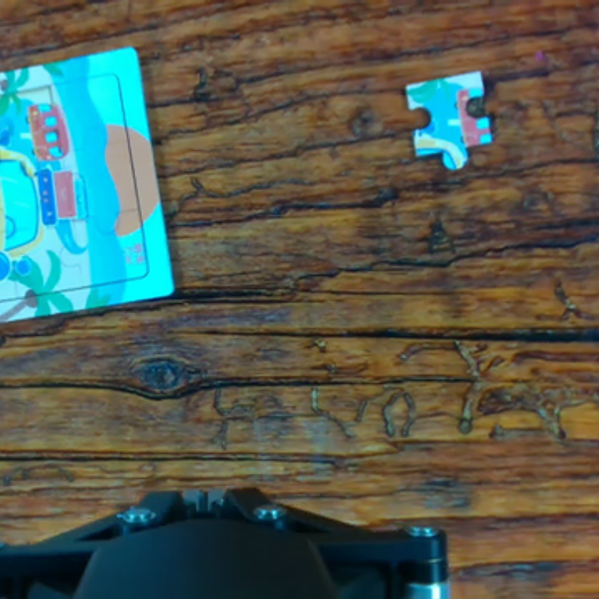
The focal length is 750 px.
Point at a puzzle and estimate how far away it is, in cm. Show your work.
Position in the image: (456, 132)
Edges: (442, 79), (457, 169)
Size in pixels = √((457 − 442)² + (169 − 79)²) = 91 px
Actual size ≈ 5.2 cm
Distance = focal length × actual size ÷ size in pixels = 750 × 5.2 ÷ 91 = 42.9 cm
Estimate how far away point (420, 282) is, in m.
0.43
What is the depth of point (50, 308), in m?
0.45
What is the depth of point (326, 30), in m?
0.44
